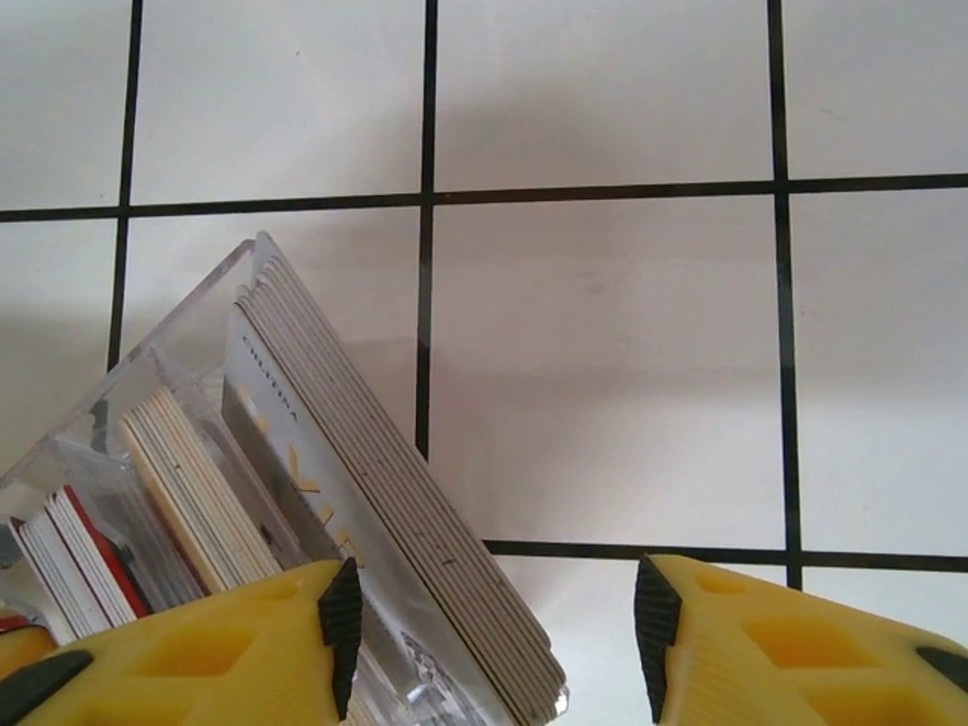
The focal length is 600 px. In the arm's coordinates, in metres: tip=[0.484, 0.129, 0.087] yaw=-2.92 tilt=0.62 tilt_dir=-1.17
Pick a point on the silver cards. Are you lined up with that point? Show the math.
Silver cards: at (394, 516)
Going straight down, the gripper lands at: (497, 589)
Offset right in the picture ≈ -0.016 m
Offset up in the picture ≈ 0.012 m
Picture right, in the arm's axes = (cos(yaw), sin(yaw)) = (cos(-2.92), sin(-2.92)) = (-0.976, -0.220)
Picture up, in the arm's axes = (-sin(yaw), cos(yaw)) = (0.220, -0.976)
Move = offset right * picture right + offset up * picture up = -0.016 * (-0.976, -0.220) + 0.012 * (0.220, -0.976) = (0.018, -0.008) m
New position = tip + move = (0.484, 0.129) + (0.018, -0.008) = (0.502, 0.121) m
Distance to move = sqrt(0.018^2 + (-0.008)^2) = 0.01970 m
Lined up (within 0.02 m)? 0.01970 < 0.02, so yes
